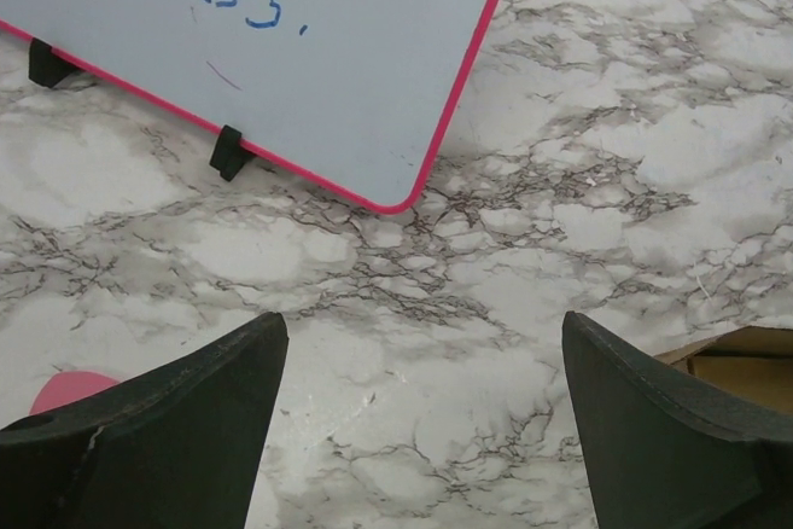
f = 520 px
lateral delta fingertips to the cardboard @ (753,362)
(a) left 175 mm
(b) right 175 mm
Answer: b
Still short of the cardboard @ (753,362) after the jaws advance 30 mm straight ahead?
(a) Yes
(b) No
Answer: a
How far forward until the jaws are level with the whiteboard @ (313,52)?
(a) 107 mm
(b) 228 mm
Answer: b
